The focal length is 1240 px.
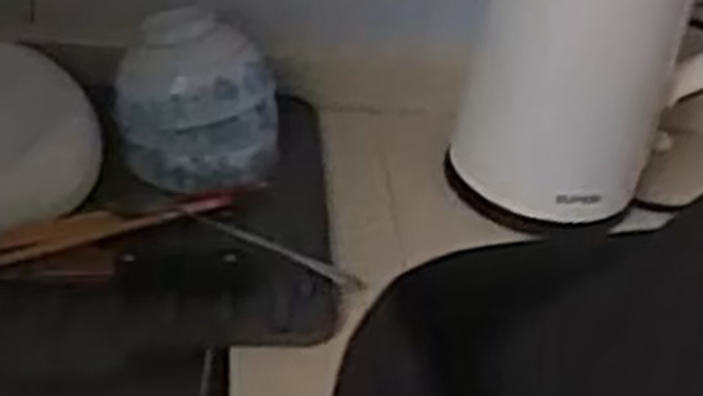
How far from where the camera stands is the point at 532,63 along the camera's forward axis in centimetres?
84.4

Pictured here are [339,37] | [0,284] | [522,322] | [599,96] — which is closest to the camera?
[522,322]

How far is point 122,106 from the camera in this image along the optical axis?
2.985 ft

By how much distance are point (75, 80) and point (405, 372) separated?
648mm

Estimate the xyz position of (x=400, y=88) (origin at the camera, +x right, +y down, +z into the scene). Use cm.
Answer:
(3.9, -8.9, 101.0)

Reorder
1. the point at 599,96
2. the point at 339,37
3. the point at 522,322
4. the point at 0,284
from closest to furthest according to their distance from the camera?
the point at 522,322 < the point at 0,284 < the point at 599,96 < the point at 339,37

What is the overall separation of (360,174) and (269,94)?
0.14 m

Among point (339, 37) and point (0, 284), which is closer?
point (0, 284)

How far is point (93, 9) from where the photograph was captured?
1002 mm

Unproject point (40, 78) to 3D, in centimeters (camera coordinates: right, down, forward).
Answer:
(-23.0, -8.8, 89.8)

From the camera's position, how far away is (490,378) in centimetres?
32.0

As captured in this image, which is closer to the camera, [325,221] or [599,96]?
[599,96]

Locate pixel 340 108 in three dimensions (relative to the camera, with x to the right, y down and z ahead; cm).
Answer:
(-0.9, -7.3, 101.1)

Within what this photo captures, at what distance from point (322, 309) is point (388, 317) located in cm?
50.5

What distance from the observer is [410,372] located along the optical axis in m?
0.33

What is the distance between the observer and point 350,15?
3.226 ft

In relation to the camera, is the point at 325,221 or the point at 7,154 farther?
the point at 325,221

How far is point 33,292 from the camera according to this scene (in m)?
0.80

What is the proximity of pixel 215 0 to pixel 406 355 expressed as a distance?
667mm

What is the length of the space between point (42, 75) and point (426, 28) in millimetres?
307

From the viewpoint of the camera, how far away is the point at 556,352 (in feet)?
1.04

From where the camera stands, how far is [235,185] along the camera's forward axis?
0.91m

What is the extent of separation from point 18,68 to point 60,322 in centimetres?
20.0
